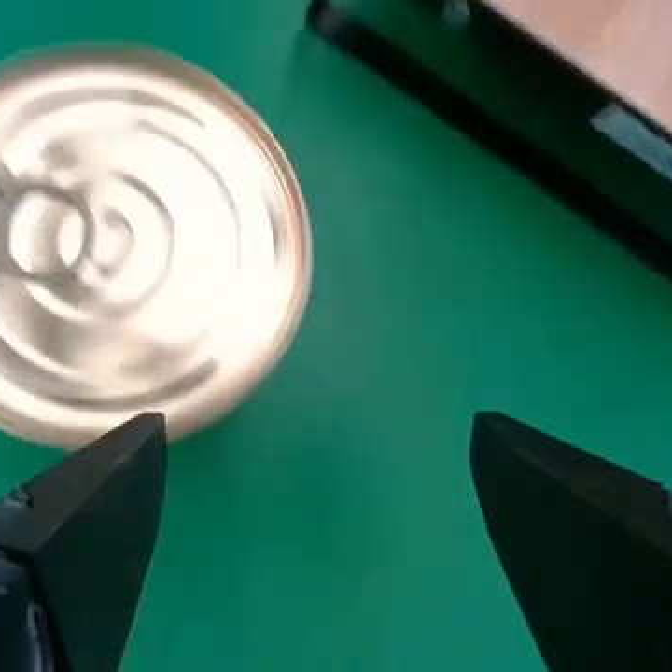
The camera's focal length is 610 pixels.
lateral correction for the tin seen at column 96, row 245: Left.
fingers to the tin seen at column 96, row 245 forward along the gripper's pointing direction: 3.7 cm.
